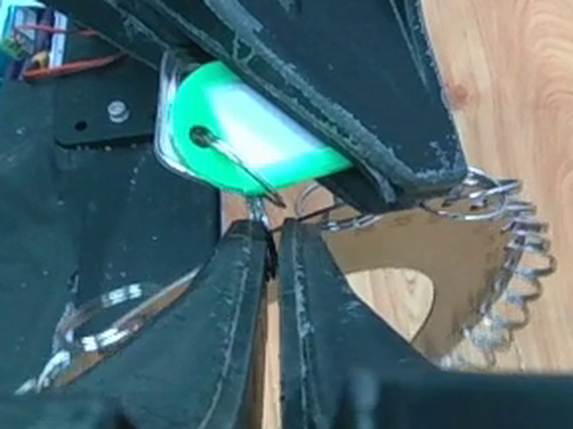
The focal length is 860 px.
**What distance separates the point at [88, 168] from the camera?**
414 mm

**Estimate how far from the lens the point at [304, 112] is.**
133 mm

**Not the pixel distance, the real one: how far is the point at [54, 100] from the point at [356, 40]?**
328 mm

